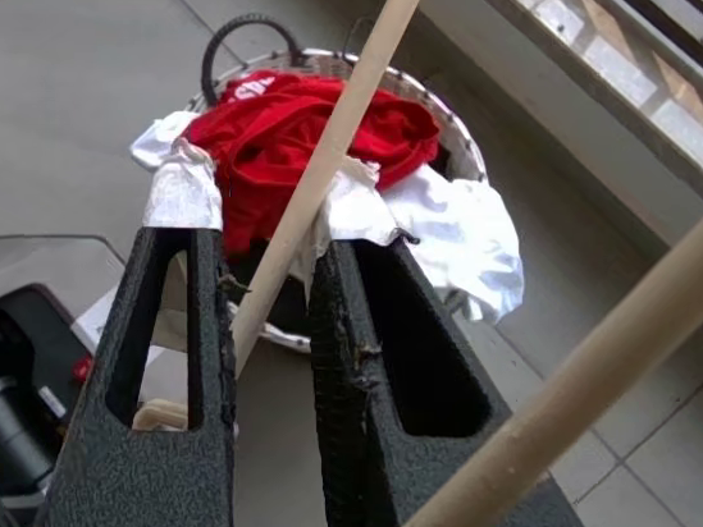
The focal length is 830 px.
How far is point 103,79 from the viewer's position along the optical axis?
1348 millimetres

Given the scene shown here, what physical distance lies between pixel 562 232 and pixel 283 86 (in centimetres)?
59.5

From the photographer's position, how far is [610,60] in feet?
3.627

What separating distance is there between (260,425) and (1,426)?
0.372 meters

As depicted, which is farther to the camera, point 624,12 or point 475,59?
point 475,59

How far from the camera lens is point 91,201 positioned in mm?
1297

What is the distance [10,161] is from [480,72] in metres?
0.766

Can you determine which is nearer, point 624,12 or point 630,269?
point 624,12

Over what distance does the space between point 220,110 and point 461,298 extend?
12.74 inches

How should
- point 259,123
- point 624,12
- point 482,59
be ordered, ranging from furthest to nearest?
1. point 482,59
2. point 624,12
3. point 259,123

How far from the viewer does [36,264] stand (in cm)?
100.6

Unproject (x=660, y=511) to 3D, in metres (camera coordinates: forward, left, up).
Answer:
(1.248, -0.406, -0.332)

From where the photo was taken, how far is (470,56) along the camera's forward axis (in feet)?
4.293

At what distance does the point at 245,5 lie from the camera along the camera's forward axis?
140.0cm

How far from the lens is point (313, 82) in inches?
35.80

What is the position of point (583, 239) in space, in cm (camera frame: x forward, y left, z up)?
(133.6, -33.7, 3.9)

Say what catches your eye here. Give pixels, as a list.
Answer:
- garment (304, 132)

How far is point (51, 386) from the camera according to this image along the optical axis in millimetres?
979
